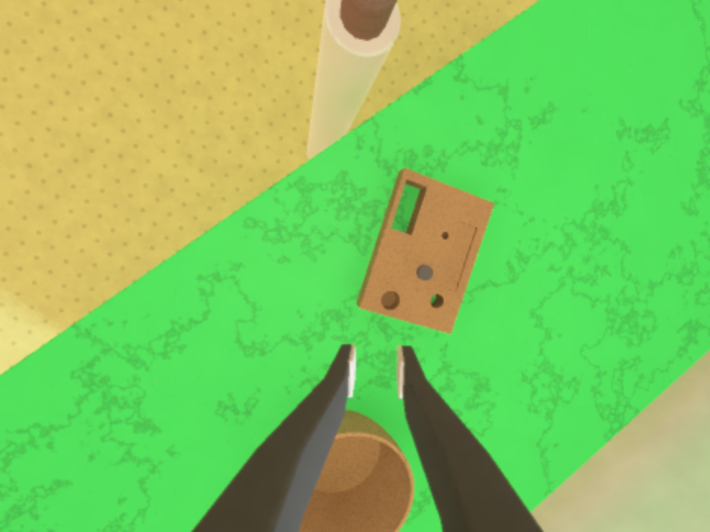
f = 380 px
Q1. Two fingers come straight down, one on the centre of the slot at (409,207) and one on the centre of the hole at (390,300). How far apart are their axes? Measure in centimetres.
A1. 11.8 cm

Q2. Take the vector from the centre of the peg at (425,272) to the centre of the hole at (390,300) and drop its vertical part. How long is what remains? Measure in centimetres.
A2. 5.5 cm

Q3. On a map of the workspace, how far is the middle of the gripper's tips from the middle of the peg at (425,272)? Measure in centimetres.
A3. 12.8 cm

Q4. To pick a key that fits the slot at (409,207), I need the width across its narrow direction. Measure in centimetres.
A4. 2.8 cm

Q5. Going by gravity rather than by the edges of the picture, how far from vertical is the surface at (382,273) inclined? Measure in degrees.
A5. 90°

